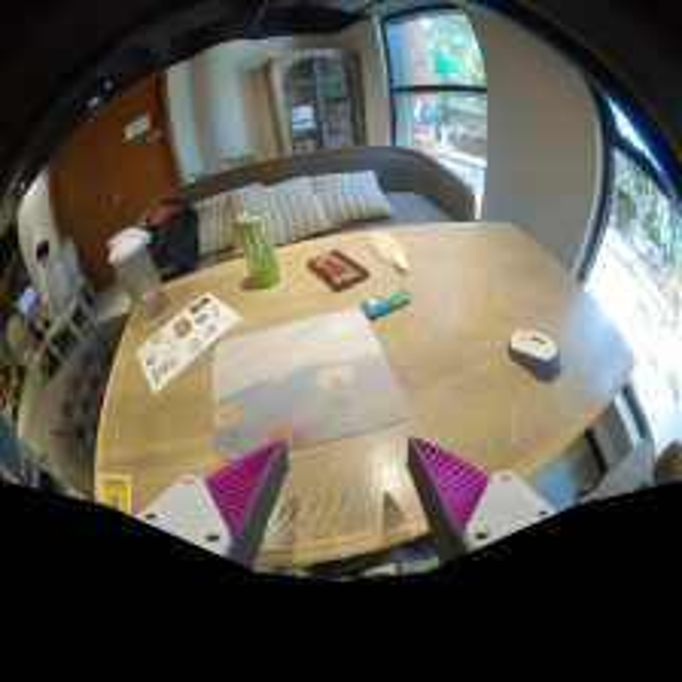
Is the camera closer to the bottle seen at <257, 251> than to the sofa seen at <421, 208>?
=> Yes.
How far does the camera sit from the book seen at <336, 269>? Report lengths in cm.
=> About 51.4 cm.
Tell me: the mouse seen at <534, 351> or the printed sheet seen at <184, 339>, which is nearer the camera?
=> The mouse is in front.
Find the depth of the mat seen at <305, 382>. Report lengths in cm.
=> It's about 36.3 cm away.
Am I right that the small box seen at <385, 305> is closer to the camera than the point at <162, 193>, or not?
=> Yes.
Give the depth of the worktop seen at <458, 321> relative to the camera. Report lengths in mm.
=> The camera is 419 mm from the worktop seen at <458, 321>.
